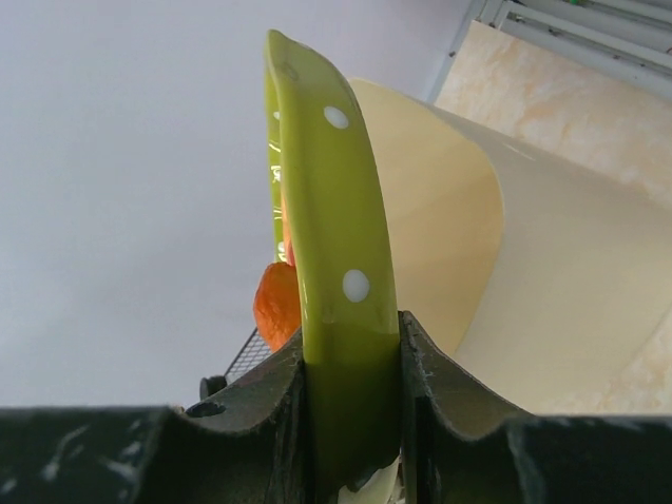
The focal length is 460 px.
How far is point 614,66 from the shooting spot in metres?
0.417

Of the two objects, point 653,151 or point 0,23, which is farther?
point 0,23

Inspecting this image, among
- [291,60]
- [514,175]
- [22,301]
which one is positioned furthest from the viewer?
[22,301]

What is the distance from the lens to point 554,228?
0.214 meters

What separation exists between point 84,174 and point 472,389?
579 mm

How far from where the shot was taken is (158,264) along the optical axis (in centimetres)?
65.7

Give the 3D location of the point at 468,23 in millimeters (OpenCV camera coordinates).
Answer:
(177, -304, 592)

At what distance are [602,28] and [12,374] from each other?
860 mm

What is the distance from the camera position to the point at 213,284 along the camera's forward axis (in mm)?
714

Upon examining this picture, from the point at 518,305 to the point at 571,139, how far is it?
30.4 centimetres

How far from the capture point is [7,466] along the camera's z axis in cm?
3.3

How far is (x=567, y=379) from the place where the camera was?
31.5 cm

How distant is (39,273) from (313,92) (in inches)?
24.06

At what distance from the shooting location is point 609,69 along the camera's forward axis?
1.385 feet

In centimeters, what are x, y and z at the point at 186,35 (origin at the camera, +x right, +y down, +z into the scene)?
(-15.9, -23.2, 50.1)

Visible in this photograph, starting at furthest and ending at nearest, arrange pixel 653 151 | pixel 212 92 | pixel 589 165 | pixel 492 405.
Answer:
pixel 212 92 > pixel 589 165 > pixel 653 151 > pixel 492 405

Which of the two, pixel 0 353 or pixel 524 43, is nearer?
pixel 524 43

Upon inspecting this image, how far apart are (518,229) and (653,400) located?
28.6cm

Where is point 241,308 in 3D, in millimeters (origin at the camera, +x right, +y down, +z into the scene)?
(-154, 93, 765)

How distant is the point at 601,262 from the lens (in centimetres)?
24.7

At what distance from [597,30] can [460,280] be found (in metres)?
0.294

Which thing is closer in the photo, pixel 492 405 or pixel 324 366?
pixel 492 405

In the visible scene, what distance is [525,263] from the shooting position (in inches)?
8.04
